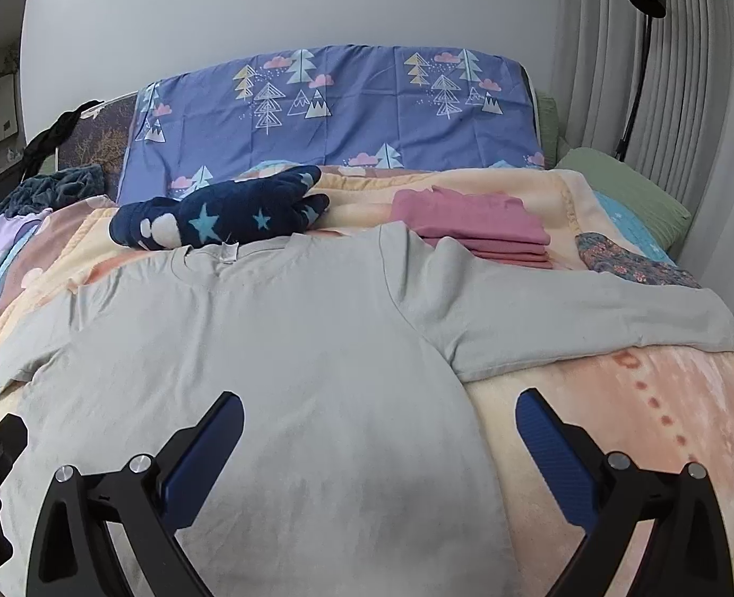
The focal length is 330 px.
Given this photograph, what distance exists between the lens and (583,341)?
245mm

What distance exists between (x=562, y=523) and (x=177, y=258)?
48.2 cm

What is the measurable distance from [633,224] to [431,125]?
0.699 metres

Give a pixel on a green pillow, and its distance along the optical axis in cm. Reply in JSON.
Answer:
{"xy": [630, 188], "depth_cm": 66.3}

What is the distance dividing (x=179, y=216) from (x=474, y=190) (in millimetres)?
531

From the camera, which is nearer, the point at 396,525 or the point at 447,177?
the point at 396,525

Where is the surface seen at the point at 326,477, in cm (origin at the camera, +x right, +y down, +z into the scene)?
(-2.7, 11.2, 17.9)

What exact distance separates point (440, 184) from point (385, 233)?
334 mm

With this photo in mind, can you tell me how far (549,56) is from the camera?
3.358 feet

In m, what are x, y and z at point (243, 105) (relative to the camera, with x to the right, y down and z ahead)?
(-0.420, -0.641, 0.888)

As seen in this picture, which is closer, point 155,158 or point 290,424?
point 290,424

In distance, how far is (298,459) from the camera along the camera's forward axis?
0.189m

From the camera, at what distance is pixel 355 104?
921mm

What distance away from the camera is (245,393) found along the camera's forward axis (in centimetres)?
22.9

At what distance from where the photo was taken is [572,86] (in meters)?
0.996

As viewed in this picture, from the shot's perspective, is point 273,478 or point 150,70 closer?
point 273,478

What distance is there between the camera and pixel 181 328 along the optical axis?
0.276m

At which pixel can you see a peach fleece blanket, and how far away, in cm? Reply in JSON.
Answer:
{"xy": [625, 406], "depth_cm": 18.7}

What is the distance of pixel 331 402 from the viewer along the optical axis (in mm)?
225
